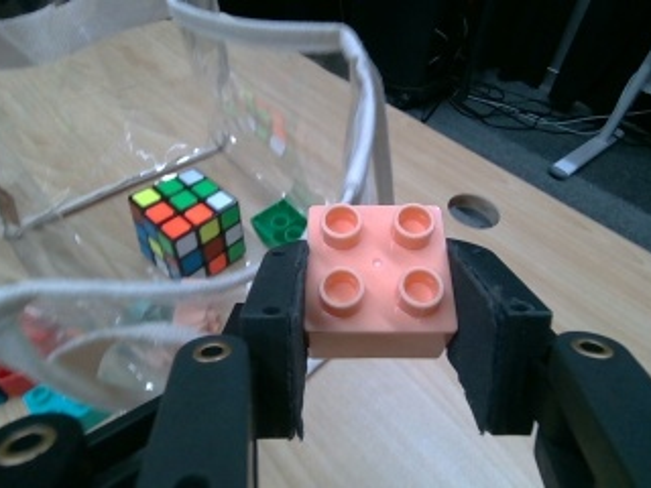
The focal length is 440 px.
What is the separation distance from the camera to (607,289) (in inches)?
14.16

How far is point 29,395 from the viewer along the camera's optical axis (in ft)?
0.808

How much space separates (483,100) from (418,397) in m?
1.829

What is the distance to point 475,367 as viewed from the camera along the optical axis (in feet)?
0.262

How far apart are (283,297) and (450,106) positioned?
192.3 cm

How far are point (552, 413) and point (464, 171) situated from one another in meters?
0.418

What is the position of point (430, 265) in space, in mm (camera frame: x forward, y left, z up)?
(98, -24, -5)

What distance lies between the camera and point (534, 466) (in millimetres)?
257

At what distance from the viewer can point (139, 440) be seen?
0.066m

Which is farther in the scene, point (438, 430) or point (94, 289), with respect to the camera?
point (438, 430)

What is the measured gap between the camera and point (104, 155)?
0.427 metres

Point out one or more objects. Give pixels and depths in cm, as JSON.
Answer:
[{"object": "green brick", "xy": [279, 220], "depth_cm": 32.6}, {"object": "puzzle cube", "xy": [186, 220], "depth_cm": 29.8}, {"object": "pink brick", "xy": [377, 279], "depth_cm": 9.7}]

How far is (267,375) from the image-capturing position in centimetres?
7.3

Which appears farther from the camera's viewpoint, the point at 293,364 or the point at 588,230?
the point at 588,230

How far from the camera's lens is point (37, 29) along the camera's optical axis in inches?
10.13

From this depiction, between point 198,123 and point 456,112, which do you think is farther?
point 456,112

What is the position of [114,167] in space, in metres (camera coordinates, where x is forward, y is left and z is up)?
(0.416, 0.196, 0.071)

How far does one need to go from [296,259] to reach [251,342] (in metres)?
0.025
